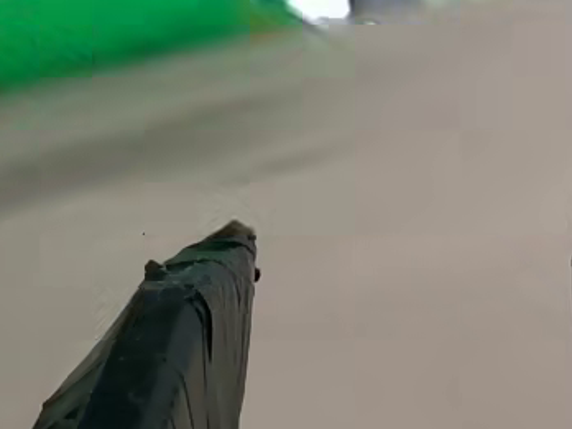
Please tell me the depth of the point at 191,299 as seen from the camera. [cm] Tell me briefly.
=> 7.3 cm, roughly.
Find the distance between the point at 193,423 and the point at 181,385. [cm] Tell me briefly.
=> Looks like 0.6 cm.
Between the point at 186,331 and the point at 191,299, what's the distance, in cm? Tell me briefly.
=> Roughly 0.5 cm in a straight line.
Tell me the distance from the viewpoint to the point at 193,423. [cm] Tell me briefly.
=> Looks like 6.7 cm.
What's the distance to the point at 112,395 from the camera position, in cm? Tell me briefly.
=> Close to 6.2 cm.
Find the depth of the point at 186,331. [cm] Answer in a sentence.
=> It's about 6.9 cm away.
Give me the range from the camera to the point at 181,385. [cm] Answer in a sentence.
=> The depth is 6.5 cm.
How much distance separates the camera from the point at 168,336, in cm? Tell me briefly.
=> Looks like 6.8 cm.
